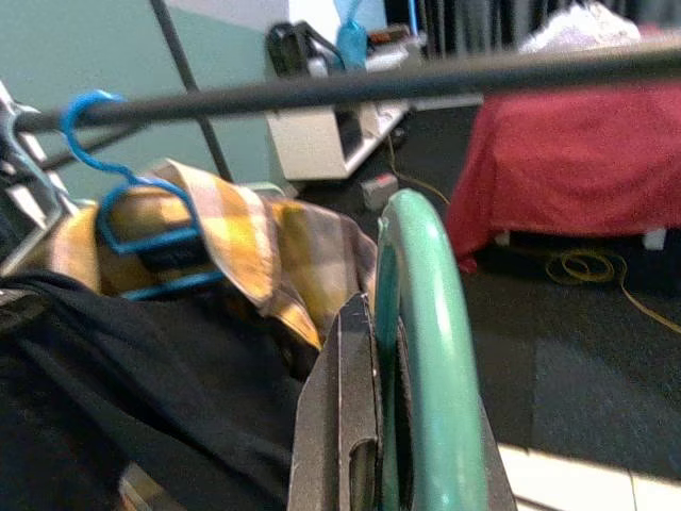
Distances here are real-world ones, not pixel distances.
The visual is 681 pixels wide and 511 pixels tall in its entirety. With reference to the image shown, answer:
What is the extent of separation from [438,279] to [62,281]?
24.1cm

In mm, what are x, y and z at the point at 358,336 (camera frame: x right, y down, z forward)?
(3, 17, 82)

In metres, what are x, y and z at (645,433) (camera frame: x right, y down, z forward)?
(0.618, 0.378, 0.886)

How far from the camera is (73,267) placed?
0.857 ft

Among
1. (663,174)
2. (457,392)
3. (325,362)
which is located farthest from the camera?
(663,174)

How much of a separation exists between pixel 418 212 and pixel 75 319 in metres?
0.230

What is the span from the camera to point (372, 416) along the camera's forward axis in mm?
67

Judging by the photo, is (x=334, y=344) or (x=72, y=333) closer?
(x=334, y=344)

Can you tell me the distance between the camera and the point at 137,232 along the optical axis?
0.289m

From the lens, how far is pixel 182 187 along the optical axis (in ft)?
0.939

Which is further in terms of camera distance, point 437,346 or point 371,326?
point 371,326

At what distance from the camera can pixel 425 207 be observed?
73mm

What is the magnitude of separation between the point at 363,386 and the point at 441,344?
0.80 inches

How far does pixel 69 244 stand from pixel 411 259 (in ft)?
0.886

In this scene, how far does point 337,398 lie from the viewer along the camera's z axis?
0.236 feet

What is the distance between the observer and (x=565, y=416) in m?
0.931

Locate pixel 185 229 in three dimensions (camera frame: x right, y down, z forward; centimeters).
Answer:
(-10.3, -1.3, 28.4)

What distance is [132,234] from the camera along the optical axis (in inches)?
11.39

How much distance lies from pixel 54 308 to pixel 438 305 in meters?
0.239

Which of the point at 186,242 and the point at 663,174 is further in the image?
the point at 663,174

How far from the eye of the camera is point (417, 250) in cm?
6.4

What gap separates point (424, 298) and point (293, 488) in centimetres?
3.5

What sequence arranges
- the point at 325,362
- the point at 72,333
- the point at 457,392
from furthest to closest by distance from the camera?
the point at 72,333 > the point at 325,362 > the point at 457,392
